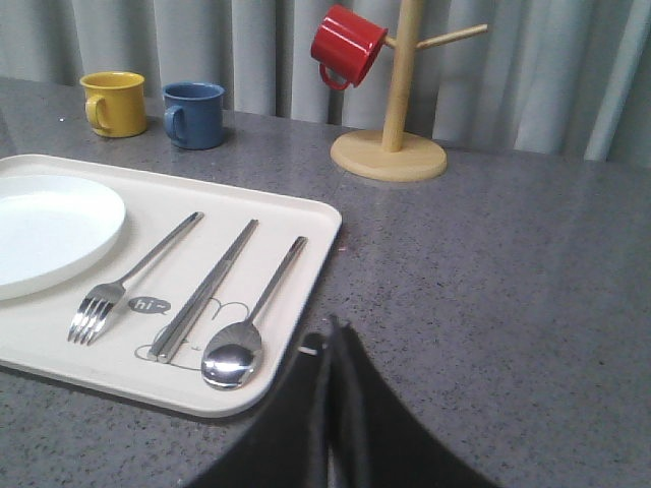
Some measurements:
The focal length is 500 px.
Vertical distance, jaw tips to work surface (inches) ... 6
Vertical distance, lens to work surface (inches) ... 10
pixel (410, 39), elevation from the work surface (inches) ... 6
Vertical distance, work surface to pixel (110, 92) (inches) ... 2
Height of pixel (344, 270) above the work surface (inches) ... 0
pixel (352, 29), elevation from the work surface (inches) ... 6
